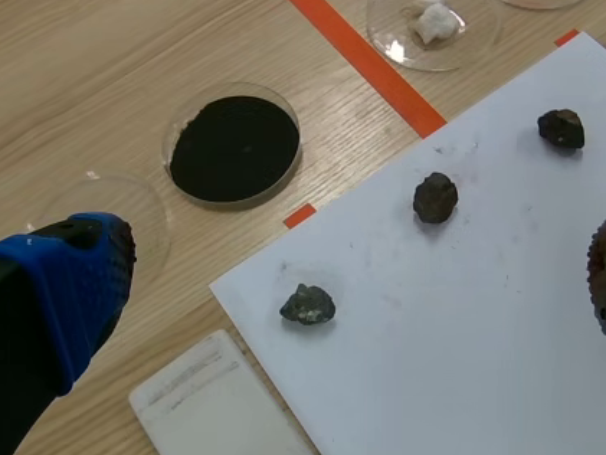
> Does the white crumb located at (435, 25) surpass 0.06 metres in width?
no
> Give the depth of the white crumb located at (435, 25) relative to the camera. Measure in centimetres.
37.4 centimetres
